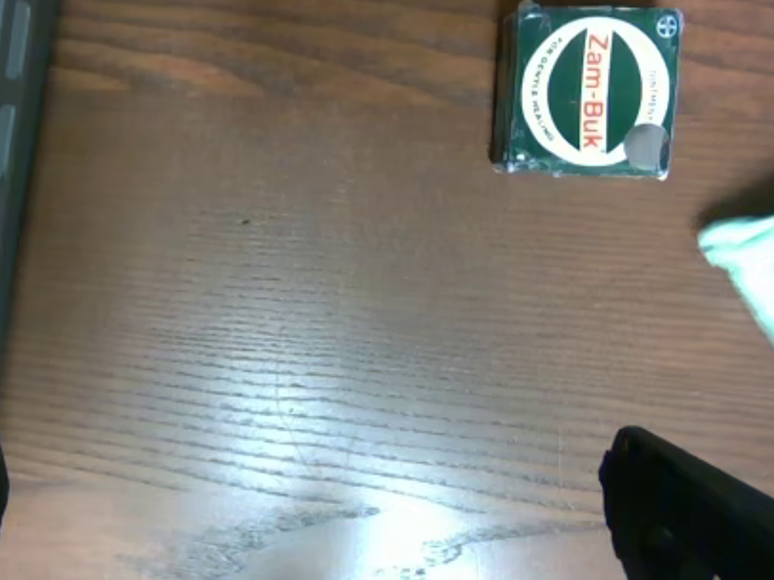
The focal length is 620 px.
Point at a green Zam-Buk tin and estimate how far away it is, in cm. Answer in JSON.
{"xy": [588, 71], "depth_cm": 23.3}
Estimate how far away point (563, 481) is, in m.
0.273
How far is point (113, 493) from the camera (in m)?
0.287
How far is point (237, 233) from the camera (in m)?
0.271
